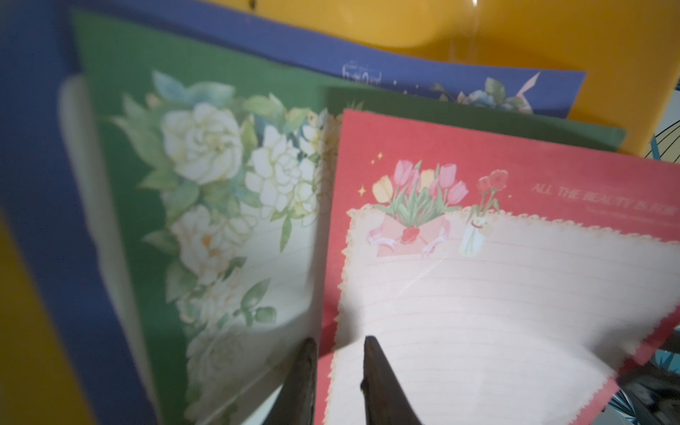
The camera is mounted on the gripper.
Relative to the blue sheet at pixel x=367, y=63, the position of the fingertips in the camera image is lower.
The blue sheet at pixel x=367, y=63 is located 4 in from the end effector's fingertips.
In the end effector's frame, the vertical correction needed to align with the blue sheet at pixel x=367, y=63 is 4 in up.
